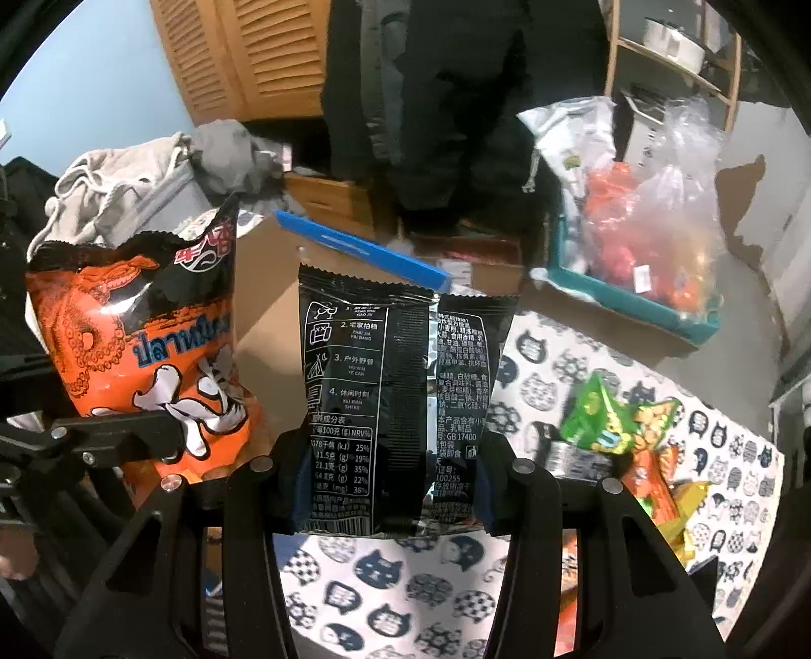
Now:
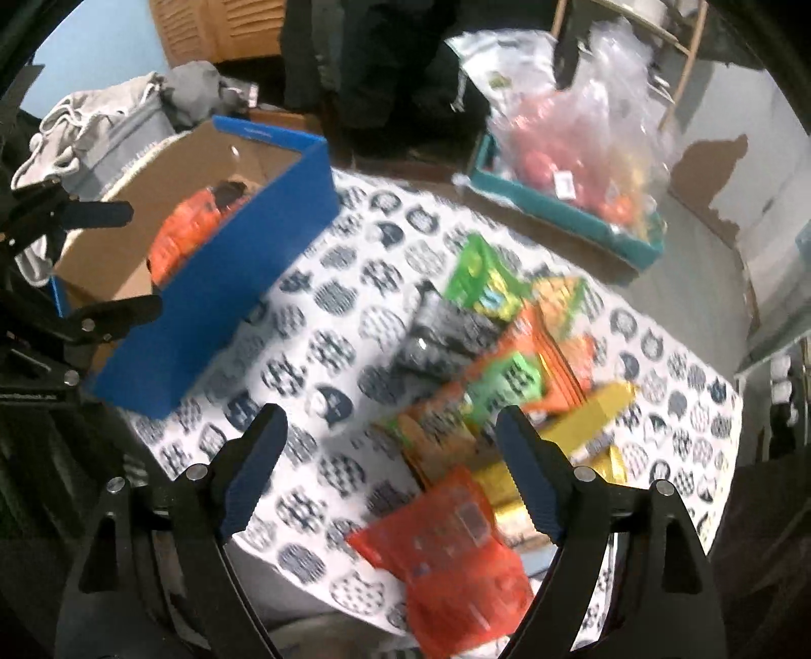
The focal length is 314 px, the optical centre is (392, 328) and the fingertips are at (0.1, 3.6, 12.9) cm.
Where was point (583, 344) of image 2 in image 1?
[670, 454]
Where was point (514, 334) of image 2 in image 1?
[635, 481]
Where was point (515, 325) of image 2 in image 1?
[636, 472]
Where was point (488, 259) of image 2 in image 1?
[605, 398]
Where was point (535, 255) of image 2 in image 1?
[631, 372]
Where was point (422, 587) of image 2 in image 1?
out of view
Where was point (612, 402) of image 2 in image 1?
[691, 503]
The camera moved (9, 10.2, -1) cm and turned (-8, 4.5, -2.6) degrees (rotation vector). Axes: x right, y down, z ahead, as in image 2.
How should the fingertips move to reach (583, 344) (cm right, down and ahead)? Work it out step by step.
Match in image 1: (670, 454)
Lens distortion: too large to triangulate
Estimated depth: about 26.2 cm
Right of the camera: about 18.5 cm
Down from the camera: about 1.6 cm
Offset = (right, down, depth) - fingertips = (18.5, 1.6, 26.2) - (0.1, 3.6, 12.9) = (18.4, -2.0, 13.3) cm
Between the fingers? no
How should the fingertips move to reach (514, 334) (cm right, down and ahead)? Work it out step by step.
Match in image 1: (635, 481)
Lens distortion: too large to triangulate
Estimated depth: about 21.4 cm
Right of the camera: about 8.8 cm
Down from the camera: about 0.5 cm
Offset = (right, down, depth) - fingertips = (8.8, 0.5, 21.4) - (0.1, 3.6, 12.9) = (8.7, -3.1, 8.5) cm
Between the fingers? no
